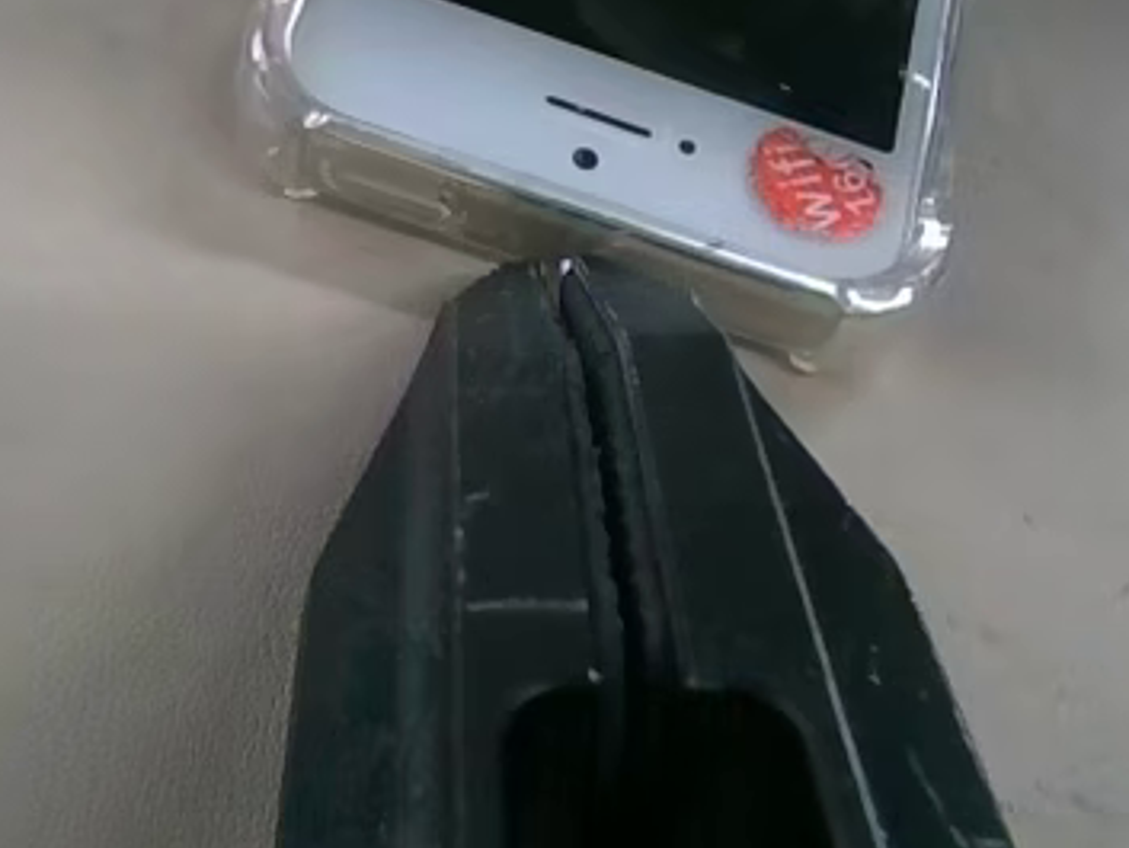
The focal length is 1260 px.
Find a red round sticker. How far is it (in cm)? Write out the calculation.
Position in the image: (817, 187)
Opposite edges: (753, 163), (877, 214)
Span in the image = √((877 - 753)² + (214 - 163)²) = 134 px
Physical span ≈ 1.1 cm
Distance from the camera = focal length × physical span / span in the image = 1260 × 1.1 / 134 = 10.3 cm
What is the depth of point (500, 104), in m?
0.104
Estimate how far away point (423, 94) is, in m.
0.104
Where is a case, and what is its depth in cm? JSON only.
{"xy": [321, 155], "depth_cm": 10.2}
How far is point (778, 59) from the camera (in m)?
0.111
